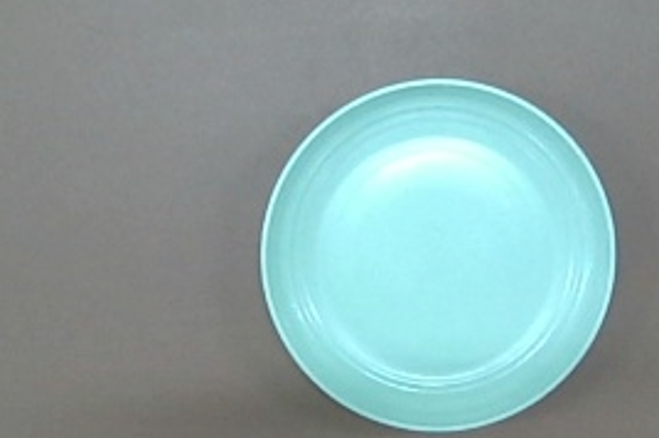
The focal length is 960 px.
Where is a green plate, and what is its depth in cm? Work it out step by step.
Location: (438, 239)
Edges: (261, 254), (613, 254)
Apparent span = 613 - 261 = 352 px
Physical span ~ 19.6 cm
Distance from the camera = focal length * physical span / apparent span = 960 * 19.6 / 352 = 53.5 cm
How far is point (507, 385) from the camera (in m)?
0.55
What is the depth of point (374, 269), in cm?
55.1
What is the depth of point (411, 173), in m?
0.54
